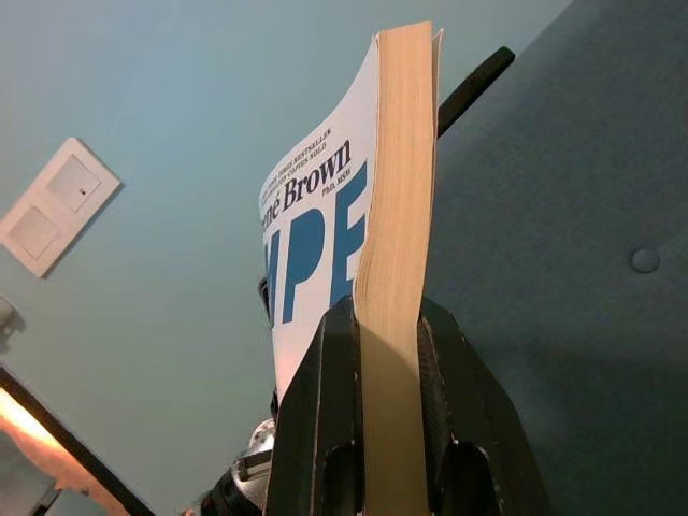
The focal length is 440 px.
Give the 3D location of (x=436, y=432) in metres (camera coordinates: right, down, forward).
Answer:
(0.015, 0.029, 0.070)

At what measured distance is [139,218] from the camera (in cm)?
57.5

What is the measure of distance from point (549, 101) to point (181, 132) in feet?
1.378

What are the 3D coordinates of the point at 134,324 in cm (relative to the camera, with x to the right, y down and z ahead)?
(-28.1, 9.9, 59.1)

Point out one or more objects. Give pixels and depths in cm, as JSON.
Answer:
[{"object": "yellowed pages", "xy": [398, 226], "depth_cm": 9.9}]

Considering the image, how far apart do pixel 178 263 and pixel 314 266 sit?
1.524 ft

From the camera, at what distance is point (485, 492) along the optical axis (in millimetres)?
62

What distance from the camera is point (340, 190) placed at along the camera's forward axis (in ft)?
0.489

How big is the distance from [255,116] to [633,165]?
1.318ft

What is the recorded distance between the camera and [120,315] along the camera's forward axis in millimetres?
594

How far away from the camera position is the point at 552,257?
390mm

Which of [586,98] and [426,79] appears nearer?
[426,79]

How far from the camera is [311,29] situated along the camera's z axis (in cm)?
51.3

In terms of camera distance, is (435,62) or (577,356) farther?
(577,356)

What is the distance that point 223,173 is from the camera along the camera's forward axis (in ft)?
1.802

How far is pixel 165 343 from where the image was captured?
583 mm

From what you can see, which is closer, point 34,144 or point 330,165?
point 330,165

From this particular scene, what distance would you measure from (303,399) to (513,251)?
1.190ft
